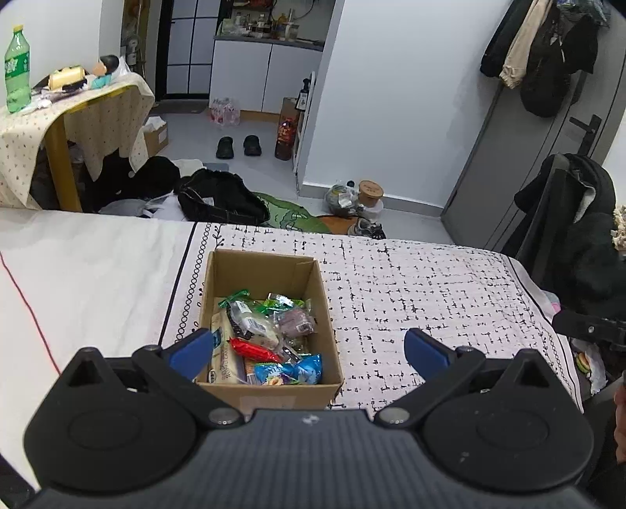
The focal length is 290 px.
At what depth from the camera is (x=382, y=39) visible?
101.2 centimetres

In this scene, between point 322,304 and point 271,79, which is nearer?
point 322,304

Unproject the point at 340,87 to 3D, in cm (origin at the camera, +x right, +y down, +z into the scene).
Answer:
(14.9, -81.4, 119.4)

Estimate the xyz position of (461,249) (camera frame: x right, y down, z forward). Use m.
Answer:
(0.388, -0.028, 0.670)

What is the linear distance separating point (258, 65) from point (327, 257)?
2.241 meters

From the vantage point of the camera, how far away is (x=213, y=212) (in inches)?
40.63

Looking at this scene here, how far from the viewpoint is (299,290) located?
0.465 m

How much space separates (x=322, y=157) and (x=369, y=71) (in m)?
0.522

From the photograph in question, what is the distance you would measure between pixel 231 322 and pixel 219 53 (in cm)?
247.2

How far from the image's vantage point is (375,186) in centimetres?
149.3

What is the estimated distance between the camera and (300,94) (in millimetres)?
1499

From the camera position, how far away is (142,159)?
0.907 meters

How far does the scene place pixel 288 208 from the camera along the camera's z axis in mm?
1480

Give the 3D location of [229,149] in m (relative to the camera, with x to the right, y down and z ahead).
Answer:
(-0.515, -0.721, 1.744)

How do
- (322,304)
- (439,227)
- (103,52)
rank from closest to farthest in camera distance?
(322,304) < (103,52) < (439,227)

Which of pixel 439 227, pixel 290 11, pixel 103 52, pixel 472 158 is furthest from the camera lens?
pixel 290 11

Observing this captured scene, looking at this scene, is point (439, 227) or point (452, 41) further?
point (439, 227)

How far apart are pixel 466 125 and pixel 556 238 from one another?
42.54 inches

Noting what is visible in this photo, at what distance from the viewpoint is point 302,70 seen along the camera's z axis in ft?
6.891

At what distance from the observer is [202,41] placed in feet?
7.045

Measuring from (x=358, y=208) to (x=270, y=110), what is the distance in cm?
150.4

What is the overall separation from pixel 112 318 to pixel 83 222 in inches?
11.35

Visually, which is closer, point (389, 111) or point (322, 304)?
point (322, 304)
